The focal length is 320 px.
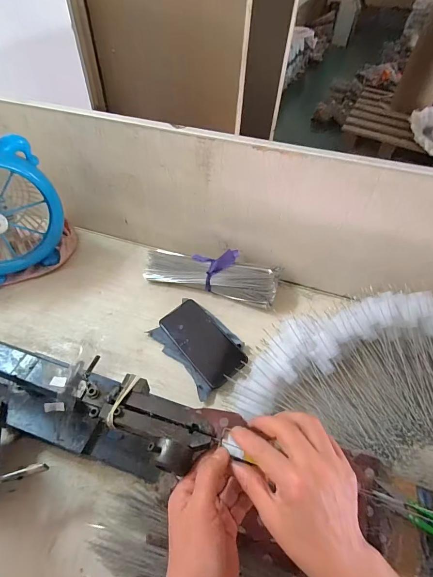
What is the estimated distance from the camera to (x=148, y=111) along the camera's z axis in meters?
1.607

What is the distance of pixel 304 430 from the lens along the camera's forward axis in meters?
0.285

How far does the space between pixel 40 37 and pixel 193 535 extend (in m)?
1.131

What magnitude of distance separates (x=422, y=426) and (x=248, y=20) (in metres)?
1.190

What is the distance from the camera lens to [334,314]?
535mm

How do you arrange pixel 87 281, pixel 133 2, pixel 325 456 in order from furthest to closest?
pixel 133 2
pixel 87 281
pixel 325 456

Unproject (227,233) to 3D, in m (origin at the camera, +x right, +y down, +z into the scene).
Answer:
(0.022, -0.108, 0.616)

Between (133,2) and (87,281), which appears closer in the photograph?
(87,281)

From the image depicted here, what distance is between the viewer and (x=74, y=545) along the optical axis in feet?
1.272

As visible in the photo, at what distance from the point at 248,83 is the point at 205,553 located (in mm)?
2506

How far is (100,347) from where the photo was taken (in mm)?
551

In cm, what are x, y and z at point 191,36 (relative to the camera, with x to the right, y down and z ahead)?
(-11.1, -110.5, 138.8)

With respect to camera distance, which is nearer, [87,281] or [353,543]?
[353,543]

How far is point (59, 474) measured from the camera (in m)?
0.429

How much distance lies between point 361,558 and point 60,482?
1.218 ft

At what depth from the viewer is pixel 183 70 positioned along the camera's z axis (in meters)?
1.485

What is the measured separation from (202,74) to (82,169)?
3.865 feet

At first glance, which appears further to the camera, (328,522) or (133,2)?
(133,2)

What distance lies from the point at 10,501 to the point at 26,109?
2.005 ft

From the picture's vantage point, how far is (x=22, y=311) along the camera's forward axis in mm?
592

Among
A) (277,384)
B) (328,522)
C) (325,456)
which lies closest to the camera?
(328,522)

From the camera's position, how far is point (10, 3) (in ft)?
2.477

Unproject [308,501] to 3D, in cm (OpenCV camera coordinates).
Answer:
(7.1, 16.3, 24.3)
